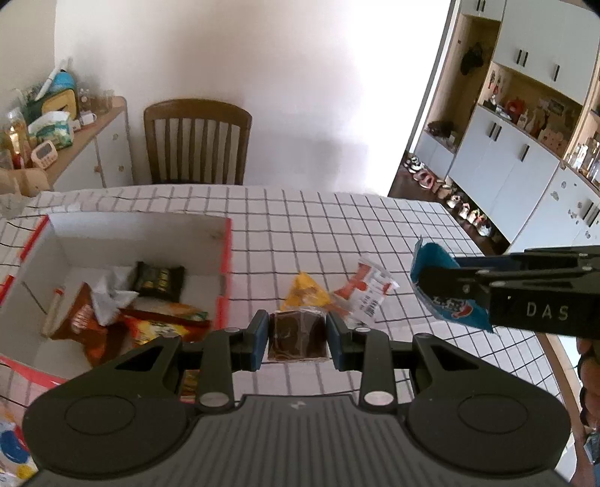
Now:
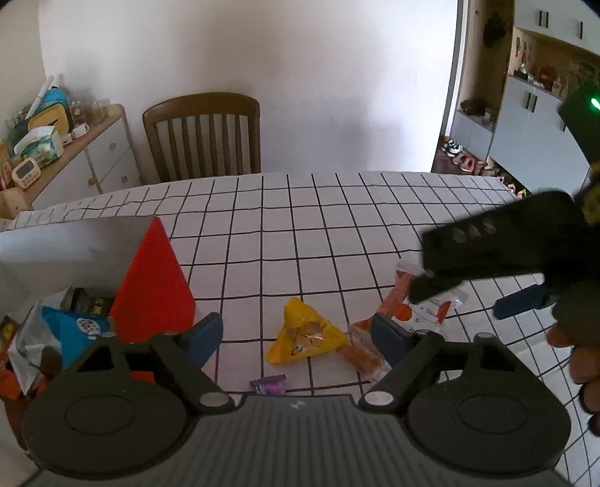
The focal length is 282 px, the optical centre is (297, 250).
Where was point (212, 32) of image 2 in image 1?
[218, 45]
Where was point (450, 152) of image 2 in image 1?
[412, 168]
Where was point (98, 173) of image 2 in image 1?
[102, 161]
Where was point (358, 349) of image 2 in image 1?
[336, 306]
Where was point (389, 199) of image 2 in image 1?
[355, 215]
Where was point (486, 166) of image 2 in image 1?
[444, 184]
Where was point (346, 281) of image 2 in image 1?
[326, 268]
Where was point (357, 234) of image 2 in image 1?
[333, 238]
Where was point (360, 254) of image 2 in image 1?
[335, 252]
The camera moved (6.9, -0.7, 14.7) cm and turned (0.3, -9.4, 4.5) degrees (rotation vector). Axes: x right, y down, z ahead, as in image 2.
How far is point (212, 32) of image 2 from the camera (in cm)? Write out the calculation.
Match in image 1: (218, 45)
Lens distortion: too large to triangulate
Depth by eye ~ 66.5 cm
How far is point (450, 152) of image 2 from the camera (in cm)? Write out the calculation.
Match in image 1: (412, 168)
Lens distortion: too large to triangulate
Depth by eye ~ 220.0 cm
